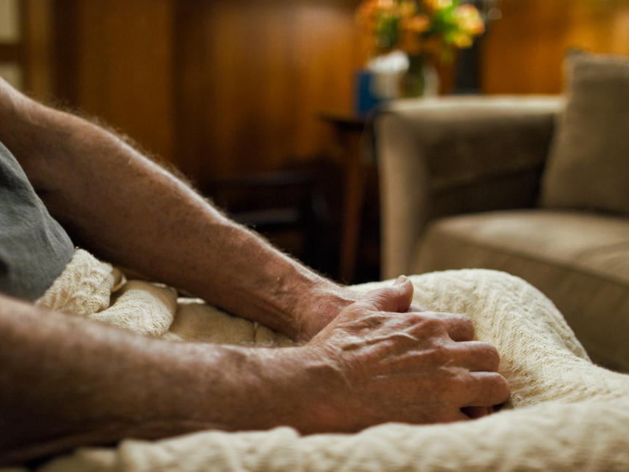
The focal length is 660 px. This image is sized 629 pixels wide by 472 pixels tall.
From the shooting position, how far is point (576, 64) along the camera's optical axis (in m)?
1.88

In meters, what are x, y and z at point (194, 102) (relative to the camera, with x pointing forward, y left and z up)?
(2.80, 0.51, 0.57)

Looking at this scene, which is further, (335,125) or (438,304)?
(335,125)

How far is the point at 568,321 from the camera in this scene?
4.67 feet

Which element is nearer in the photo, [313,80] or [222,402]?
[222,402]

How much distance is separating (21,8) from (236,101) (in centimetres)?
95

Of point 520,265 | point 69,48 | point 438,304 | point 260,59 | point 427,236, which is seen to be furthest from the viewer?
point 260,59

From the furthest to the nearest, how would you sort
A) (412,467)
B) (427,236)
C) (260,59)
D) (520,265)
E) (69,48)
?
(260,59) > (69,48) > (427,236) > (520,265) > (412,467)

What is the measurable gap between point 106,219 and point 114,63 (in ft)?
6.50

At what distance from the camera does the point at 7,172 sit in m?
0.59

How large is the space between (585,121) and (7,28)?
6.23ft

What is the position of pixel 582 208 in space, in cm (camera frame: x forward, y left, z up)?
(181, -72, 7)

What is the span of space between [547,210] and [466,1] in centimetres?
132

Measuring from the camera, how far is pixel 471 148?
1846mm

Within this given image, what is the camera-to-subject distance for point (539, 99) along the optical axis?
2120mm

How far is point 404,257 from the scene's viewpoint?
191 centimetres

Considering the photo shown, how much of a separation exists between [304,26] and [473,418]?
2.69 meters

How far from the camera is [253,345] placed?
1.86 ft

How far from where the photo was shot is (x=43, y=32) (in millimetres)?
2364

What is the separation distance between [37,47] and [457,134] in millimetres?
1540

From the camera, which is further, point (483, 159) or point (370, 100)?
point (370, 100)

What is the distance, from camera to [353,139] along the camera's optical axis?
247cm

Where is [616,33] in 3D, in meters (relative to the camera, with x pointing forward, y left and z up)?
(2.77, -1.24, 0.83)
